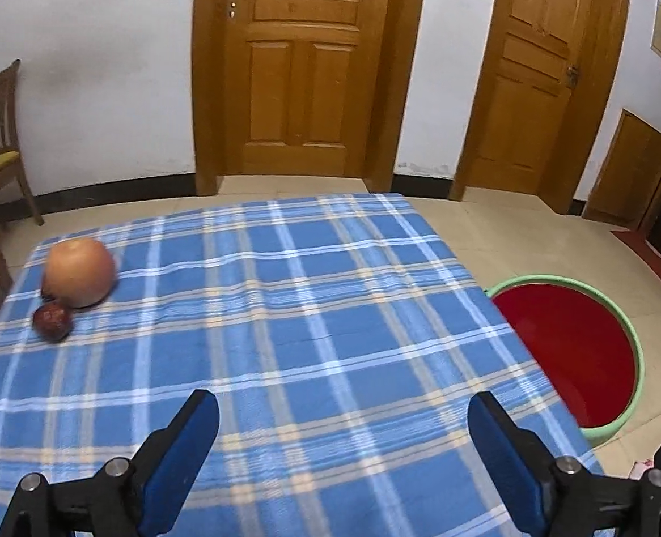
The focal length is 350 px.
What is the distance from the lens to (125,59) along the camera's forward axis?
1156mm

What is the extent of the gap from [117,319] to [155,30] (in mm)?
1486

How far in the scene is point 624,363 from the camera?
12.53 inches

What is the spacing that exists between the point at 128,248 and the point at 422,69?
5.003 ft

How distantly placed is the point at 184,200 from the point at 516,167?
6.677ft

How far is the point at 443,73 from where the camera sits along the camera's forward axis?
4.646ft

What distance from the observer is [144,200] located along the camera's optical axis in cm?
161.6

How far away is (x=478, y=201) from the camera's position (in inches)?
75.31

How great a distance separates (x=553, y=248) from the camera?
160.6 cm

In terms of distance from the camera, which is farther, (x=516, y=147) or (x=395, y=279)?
(x=516, y=147)

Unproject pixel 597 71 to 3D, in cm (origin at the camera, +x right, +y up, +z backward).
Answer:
(162.2, 129.2, -143.2)

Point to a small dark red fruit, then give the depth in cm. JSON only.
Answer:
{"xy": [51, 320], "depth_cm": 24.0}

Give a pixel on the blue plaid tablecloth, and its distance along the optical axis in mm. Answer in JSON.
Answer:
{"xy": [294, 350], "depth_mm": 273}

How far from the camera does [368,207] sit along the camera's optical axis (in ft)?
1.53

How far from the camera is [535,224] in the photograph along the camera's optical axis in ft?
5.91

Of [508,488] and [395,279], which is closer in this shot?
[508,488]

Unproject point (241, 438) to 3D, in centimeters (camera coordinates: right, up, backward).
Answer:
(-6.1, -11.3, -20.8)

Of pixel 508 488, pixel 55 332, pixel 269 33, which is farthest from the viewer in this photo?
pixel 269 33

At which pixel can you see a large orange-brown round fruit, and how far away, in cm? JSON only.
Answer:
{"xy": [80, 272], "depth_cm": 26.3}

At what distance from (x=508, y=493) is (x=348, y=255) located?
0.32 m
